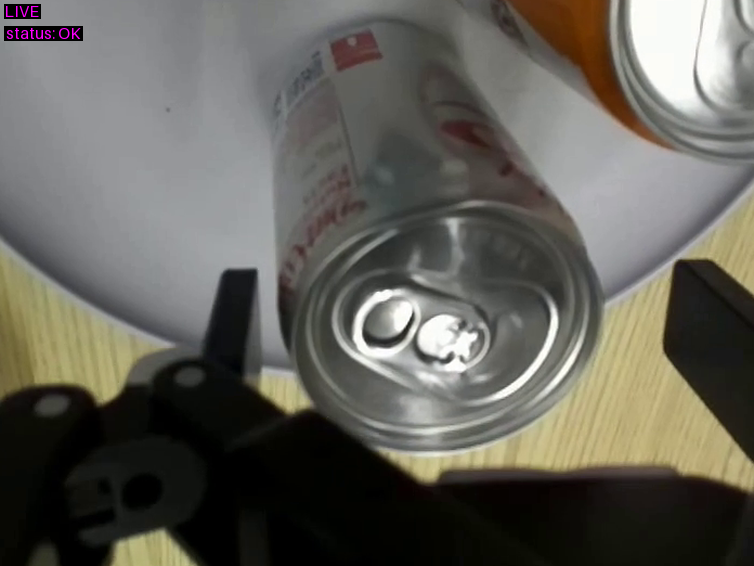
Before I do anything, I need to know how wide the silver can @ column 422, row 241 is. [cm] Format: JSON {"value_cm": 5.3}
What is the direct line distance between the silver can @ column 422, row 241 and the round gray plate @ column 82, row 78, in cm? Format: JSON {"value_cm": 12.9}
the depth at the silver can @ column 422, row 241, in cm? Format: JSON {"value_cm": 12.8}
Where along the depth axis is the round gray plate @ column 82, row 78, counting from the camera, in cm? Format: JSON {"value_cm": 21.8}
